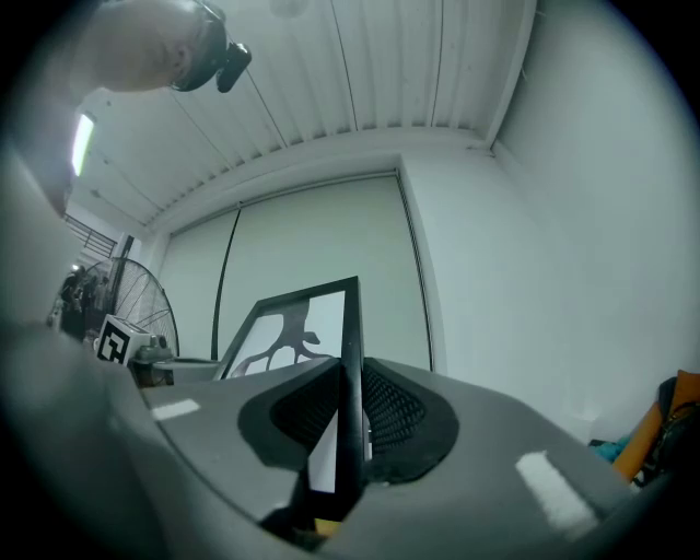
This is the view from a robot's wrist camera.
Input: Pixel 314,240 nearer to the lens than pixel 217,178? (yes/no)
Output: Yes.
Input: Tell me the distance from the viewpoint to pixel 424,148. (in cm)
Output: From the look of it, pixel 424,148 is 119 cm from the camera.
Input: Does pixel 386,282 appear deeper in the image than pixel 251,184? (yes/no)
Output: No.
Input: What is the depth value of pixel 317,155? (in cm)
Output: From the lens, pixel 317,155 is about 130 cm away.
Input: Depth estimate for pixel 317,283, please. (in cm)
Output: The scene depth at pixel 317,283 is 117 cm.
Input: Let me check the distance from pixel 424,148 to pixel 314,240. (in cm)
Output: Going straight from pixel 424,148 to pixel 314,240 covers 130 cm.
Input: So how far is pixel 317,283 from pixel 317,155? (in cm)
Output: The actual distance between pixel 317,283 and pixel 317,155 is close to 117 cm.
